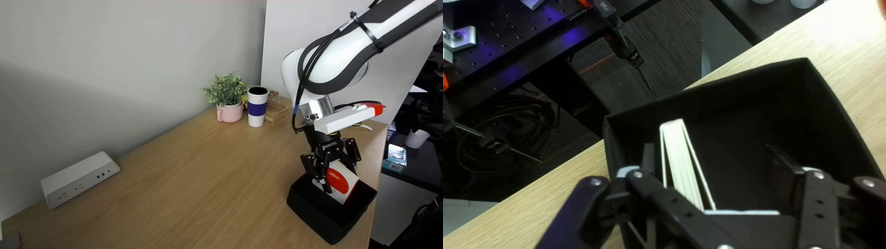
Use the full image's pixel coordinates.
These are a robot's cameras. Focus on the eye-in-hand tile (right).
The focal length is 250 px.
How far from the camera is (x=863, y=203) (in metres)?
0.110

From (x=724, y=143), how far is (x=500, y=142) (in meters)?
0.368

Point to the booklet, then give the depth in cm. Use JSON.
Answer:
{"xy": [680, 159], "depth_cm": 13.1}

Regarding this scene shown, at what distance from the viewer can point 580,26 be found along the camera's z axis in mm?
379

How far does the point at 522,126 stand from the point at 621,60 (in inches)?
29.85

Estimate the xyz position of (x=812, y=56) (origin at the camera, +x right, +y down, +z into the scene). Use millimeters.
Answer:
(146, -69, 252)

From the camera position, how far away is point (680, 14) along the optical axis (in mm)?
1226

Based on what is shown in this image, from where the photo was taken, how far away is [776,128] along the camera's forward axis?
0.227 meters

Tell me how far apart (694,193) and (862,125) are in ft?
0.624

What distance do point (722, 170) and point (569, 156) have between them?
3.156 feet

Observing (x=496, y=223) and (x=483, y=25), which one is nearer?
(x=496, y=223)

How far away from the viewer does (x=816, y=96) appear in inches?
7.29

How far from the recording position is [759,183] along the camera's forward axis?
8.49 inches

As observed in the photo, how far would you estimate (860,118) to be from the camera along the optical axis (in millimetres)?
226

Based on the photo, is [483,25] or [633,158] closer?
[633,158]

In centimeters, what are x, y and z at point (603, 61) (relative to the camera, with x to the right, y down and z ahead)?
(-29.1, -30.9, 121.8)

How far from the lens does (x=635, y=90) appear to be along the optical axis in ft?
3.750

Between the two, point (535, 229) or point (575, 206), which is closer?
point (575, 206)
